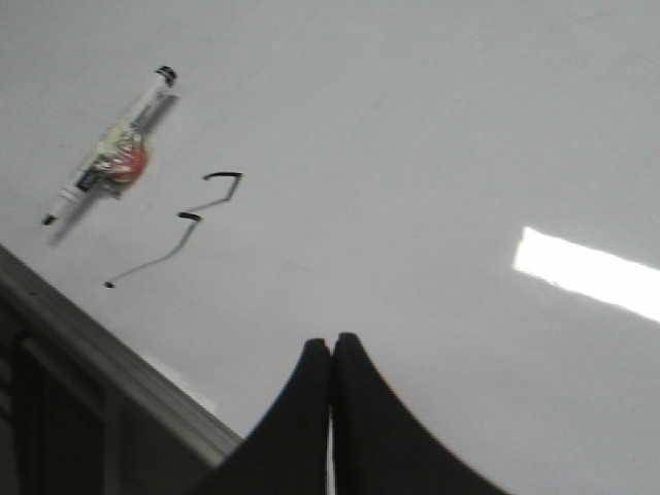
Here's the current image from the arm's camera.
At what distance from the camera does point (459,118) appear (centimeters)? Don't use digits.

Thirty-one centimetres

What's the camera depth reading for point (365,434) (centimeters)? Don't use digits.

Seven centimetres

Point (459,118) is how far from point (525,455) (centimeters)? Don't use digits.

Nineteen centimetres

